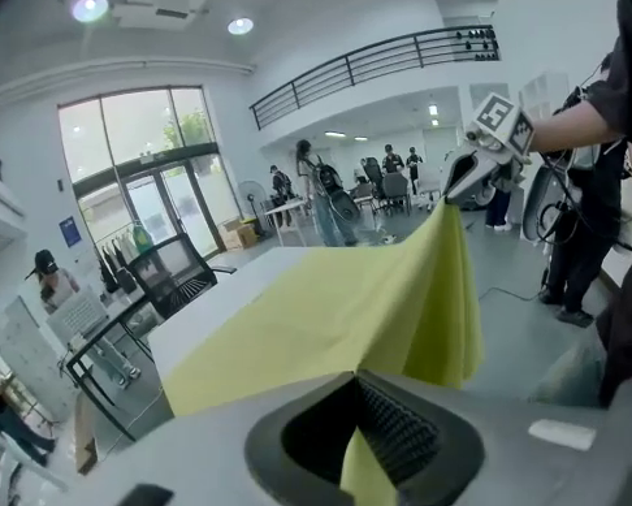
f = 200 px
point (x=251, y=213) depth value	530 cm.
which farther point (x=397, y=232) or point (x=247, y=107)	Point (x=247, y=107).
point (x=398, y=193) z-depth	318 cm.
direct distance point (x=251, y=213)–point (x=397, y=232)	393 cm.
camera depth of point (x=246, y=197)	458 cm.
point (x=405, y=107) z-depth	402 cm.
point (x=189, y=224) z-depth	424 cm.
